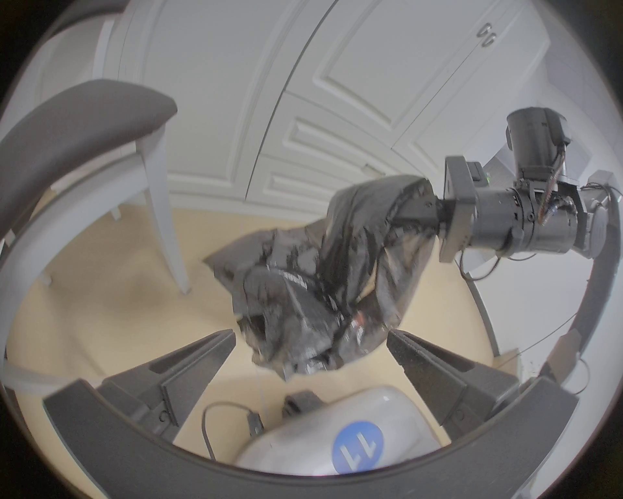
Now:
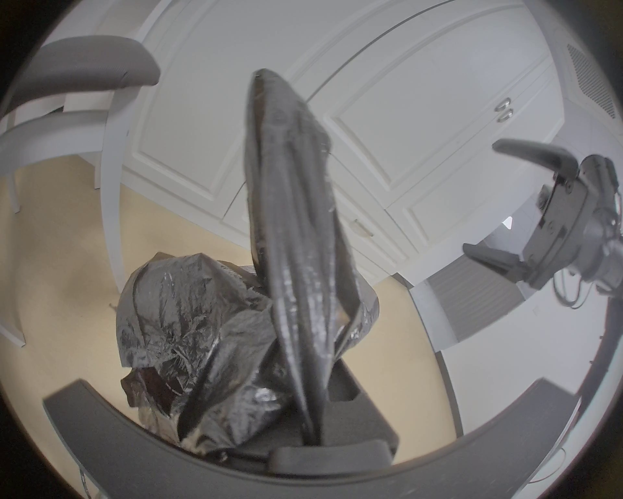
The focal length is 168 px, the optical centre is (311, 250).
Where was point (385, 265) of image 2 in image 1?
hidden
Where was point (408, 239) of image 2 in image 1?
[418, 171]
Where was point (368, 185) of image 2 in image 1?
[371, 130]
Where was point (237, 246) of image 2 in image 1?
[267, 217]
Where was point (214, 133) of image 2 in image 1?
[215, 127]
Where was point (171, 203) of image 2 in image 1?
[194, 202]
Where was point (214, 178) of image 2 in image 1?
[228, 166]
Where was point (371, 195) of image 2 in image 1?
[376, 139]
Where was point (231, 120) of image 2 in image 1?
[227, 109]
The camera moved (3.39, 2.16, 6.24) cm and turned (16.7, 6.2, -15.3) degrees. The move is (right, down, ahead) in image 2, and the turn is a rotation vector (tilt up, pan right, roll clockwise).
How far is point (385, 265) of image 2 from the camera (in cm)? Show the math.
In image 1: hidden, so can't triangulate
Depth by eye ≈ 76.7 cm
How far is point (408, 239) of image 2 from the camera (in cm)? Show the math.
In image 1: (418, 171)
Lens distortion: too large to triangulate
Depth by eye ≈ 65.3 cm
